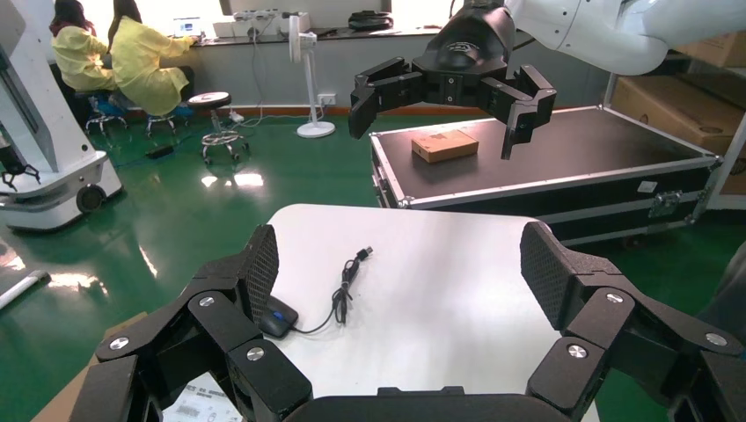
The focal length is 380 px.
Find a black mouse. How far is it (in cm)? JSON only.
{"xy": [281, 316], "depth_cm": 58.1}
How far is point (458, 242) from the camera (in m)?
0.732
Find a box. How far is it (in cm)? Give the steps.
Position in the image: (446, 145)
Endpoints: (415, 152), (474, 139)
Apparent size = √((474 − 415)² + (152 − 139)²) = 60 px
Actual size ≈ 26.0 cm
Depth = focal length × actual size / apparent size = 380 × 26.0 / 60 = 164.7 cm
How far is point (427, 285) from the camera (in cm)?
64.2
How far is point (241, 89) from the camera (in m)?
3.628
